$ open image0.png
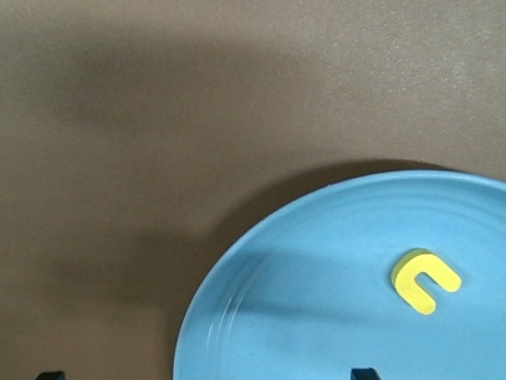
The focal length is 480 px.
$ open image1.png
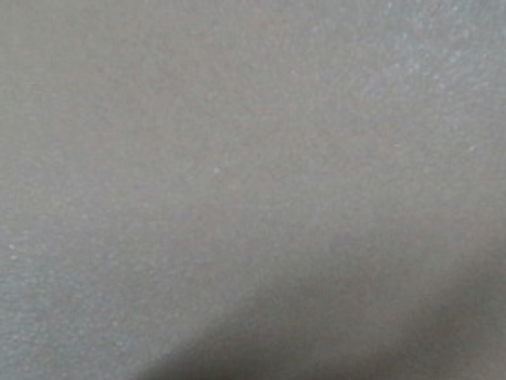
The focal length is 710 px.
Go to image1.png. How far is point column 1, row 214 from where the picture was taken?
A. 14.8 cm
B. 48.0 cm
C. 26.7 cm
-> A. 14.8 cm
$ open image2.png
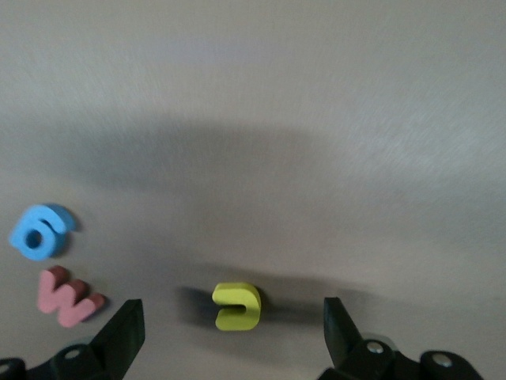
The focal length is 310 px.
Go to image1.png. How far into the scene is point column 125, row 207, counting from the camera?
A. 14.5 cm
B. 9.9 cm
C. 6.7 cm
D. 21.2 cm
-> A. 14.5 cm
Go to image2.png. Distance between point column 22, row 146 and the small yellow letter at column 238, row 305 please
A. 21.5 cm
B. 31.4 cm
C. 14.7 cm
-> C. 14.7 cm
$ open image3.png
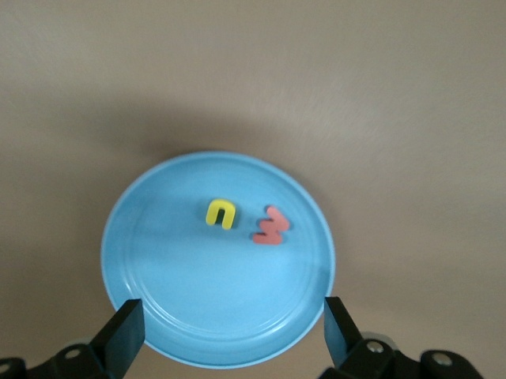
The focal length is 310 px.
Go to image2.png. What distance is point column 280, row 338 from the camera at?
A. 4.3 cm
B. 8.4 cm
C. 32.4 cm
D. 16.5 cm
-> D. 16.5 cm
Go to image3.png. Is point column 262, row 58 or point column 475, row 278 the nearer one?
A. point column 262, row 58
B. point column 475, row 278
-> A. point column 262, row 58
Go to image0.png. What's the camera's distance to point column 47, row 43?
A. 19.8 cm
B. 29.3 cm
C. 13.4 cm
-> A. 19.8 cm
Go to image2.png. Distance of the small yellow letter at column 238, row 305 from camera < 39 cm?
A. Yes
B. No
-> A. Yes
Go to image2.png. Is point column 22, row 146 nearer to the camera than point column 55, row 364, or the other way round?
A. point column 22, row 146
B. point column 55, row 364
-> B. point column 55, row 364
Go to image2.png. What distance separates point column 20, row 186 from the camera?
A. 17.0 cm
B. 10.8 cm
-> A. 17.0 cm
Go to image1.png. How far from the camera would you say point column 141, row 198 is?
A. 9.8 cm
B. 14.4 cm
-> B. 14.4 cm
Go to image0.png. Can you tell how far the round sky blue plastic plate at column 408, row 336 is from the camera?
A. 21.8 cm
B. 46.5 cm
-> A. 21.8 cm
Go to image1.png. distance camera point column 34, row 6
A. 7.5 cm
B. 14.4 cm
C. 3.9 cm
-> B. 14.4 cm
